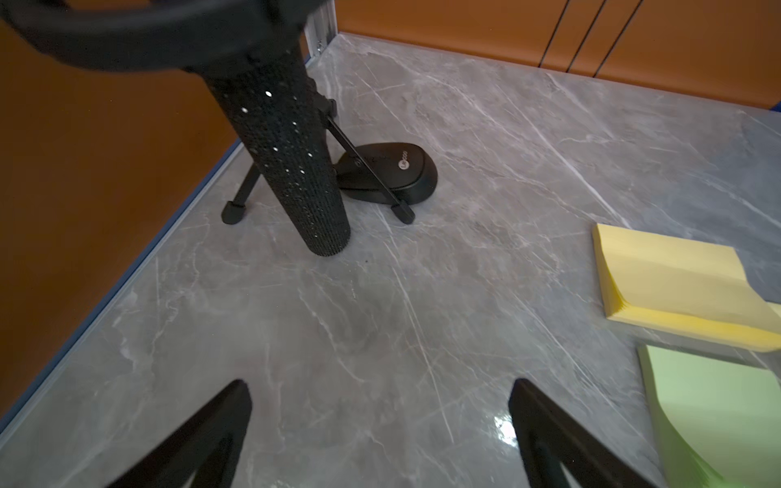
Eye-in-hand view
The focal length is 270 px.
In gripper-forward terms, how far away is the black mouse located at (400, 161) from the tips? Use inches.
About 7.3 inches.
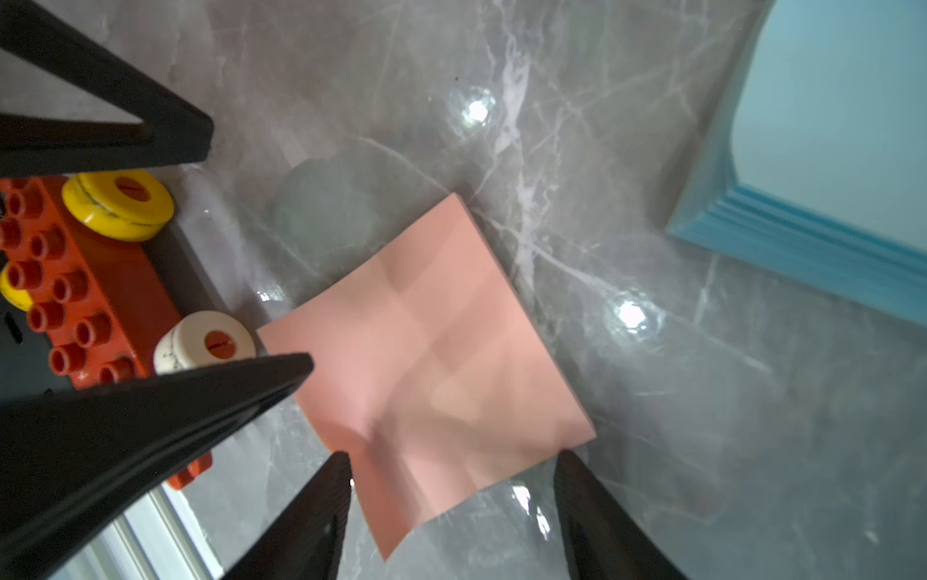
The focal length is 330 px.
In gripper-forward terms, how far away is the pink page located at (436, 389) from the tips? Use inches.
About 0.7 inches.
